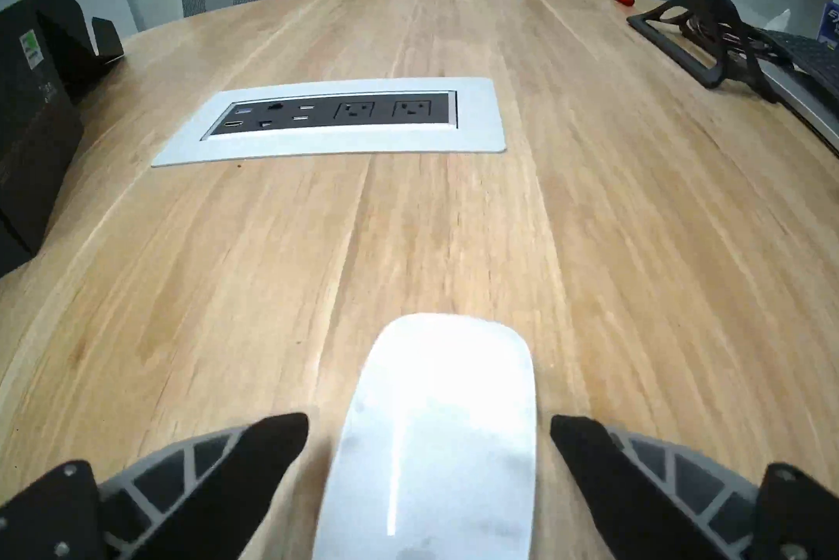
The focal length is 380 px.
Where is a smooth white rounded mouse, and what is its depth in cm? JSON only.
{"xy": [420, 555], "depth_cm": 9.2}
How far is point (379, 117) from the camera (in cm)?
26.0
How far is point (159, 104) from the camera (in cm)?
31.4
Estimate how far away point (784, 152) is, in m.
0.238
